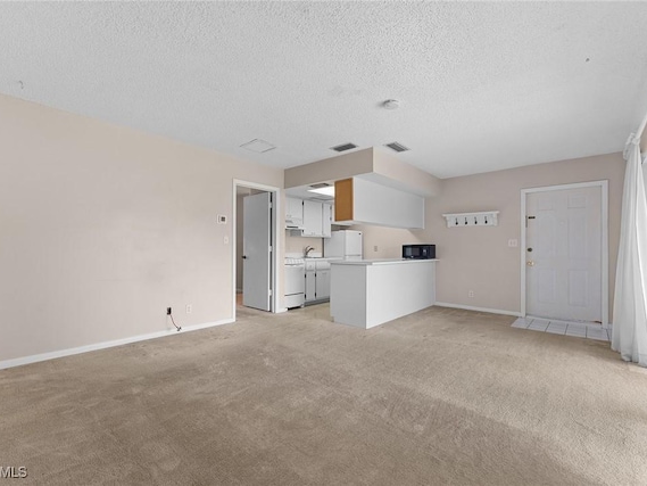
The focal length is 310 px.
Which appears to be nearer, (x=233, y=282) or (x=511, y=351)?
(x=511, y=351)

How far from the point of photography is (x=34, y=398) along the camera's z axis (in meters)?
2.28

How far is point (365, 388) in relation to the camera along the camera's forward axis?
8.47 ft

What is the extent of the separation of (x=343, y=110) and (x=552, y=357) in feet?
11.2

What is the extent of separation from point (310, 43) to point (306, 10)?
30cm

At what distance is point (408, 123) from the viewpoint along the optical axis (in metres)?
3.54

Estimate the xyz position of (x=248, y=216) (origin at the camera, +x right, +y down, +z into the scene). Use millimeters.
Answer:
(-1470, -510, 5981)

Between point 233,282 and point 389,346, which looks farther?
point 233,282

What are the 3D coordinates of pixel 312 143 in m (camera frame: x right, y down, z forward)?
(-0.16, -1.35, 4.22)

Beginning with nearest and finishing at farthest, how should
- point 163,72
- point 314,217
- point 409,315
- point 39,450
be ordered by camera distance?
1. point 39,450
2. point 163,72
3. point 409,315
4. point 314,217

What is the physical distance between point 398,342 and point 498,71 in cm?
297

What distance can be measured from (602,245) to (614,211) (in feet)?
1.70

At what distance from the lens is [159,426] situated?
1.97 m

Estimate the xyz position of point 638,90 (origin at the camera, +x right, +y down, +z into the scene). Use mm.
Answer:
(2728, -1324, 2793)

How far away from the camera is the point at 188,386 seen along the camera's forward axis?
255cm

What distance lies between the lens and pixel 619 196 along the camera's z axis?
466 cm

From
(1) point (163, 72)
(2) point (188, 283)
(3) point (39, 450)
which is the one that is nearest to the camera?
(3) point (39, 450)

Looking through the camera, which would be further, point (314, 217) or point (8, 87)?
point (314, 217)

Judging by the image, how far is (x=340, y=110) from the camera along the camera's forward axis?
321cm

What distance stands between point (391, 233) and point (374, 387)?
4.89 metres

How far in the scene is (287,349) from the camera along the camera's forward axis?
351 centimetres

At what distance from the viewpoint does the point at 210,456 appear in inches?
67.0

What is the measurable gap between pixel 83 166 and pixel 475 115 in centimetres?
426
